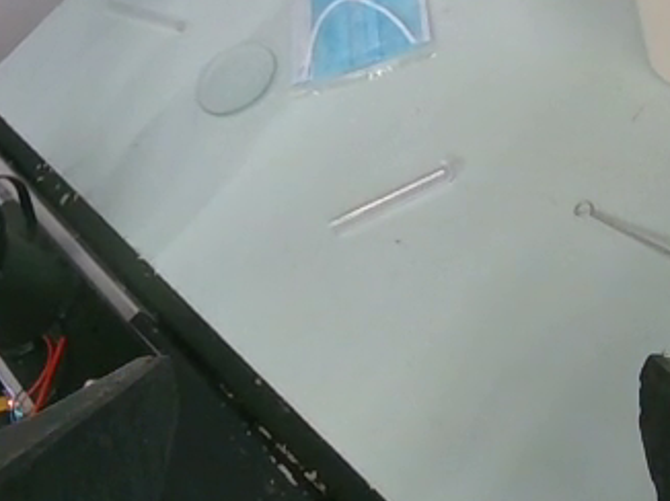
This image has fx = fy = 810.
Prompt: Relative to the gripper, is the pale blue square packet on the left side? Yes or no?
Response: yes

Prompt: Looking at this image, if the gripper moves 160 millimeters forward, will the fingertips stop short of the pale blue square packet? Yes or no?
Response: yes

